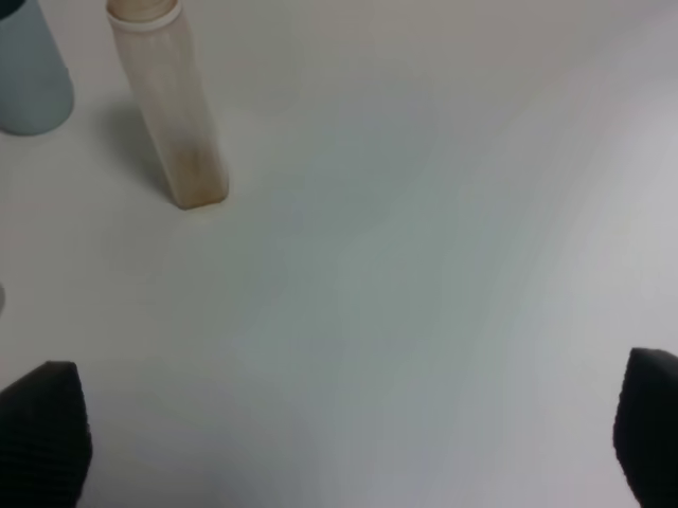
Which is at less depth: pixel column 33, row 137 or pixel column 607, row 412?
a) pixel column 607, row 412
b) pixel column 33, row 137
a)
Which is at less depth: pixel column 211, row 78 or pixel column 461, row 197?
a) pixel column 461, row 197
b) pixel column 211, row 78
a)
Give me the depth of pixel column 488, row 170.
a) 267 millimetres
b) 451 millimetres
b)
